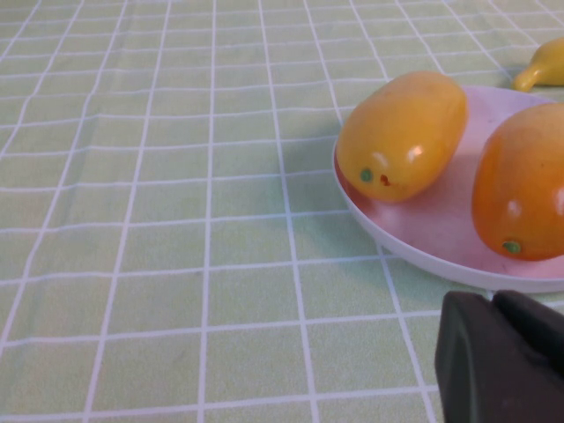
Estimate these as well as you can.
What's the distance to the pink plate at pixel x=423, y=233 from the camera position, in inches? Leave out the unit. 11.6
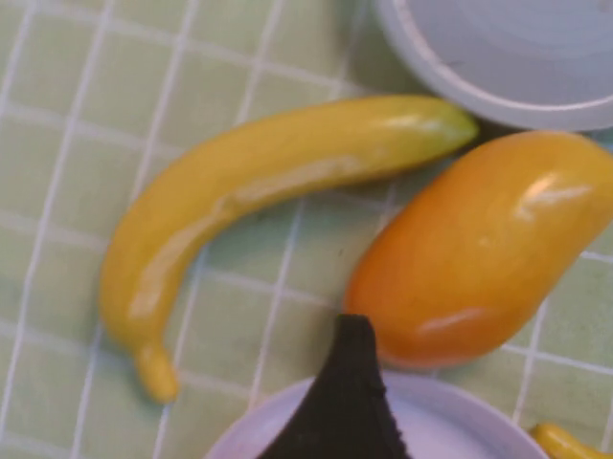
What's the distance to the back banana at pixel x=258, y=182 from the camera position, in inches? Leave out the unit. 9.4
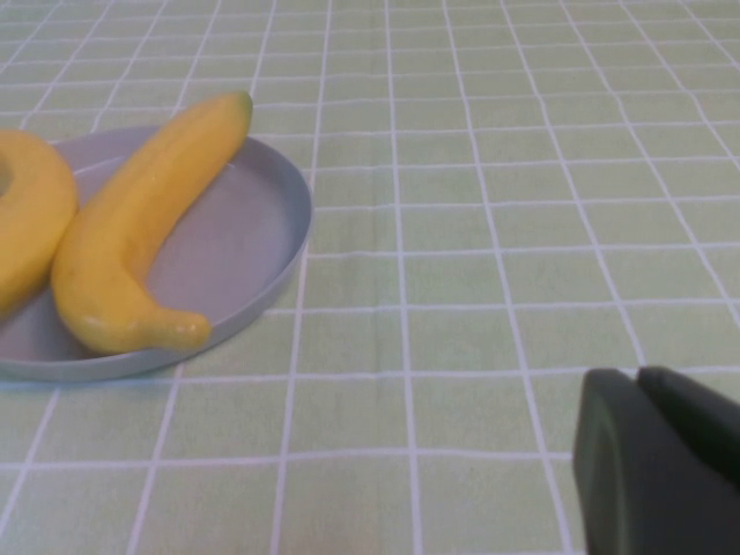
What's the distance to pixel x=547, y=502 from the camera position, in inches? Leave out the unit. 10.0
